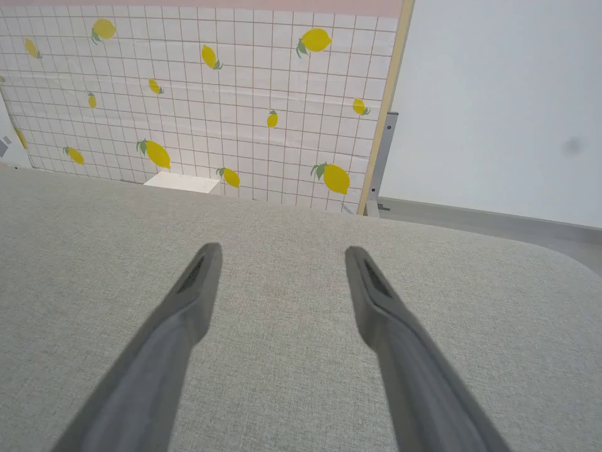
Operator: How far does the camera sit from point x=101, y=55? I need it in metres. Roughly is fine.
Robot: 0.84
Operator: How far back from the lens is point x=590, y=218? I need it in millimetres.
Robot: 1096
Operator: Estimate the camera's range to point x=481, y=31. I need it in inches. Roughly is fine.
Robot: 34
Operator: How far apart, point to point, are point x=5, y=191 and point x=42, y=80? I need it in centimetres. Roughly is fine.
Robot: 75
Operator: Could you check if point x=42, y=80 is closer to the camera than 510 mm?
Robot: no
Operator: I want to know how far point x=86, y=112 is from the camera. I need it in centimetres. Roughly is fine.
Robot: 94
